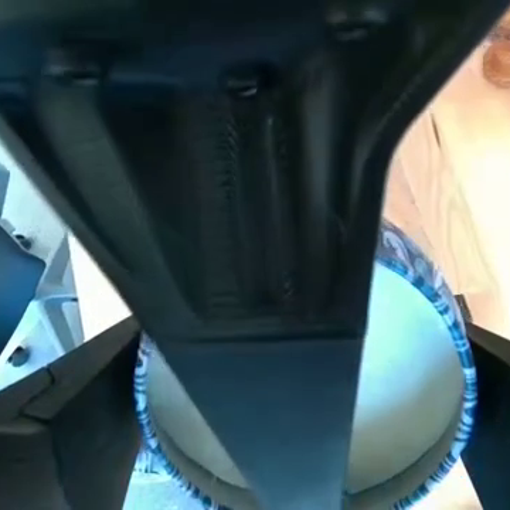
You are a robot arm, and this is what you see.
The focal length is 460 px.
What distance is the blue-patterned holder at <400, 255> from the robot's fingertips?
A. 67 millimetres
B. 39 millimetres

B

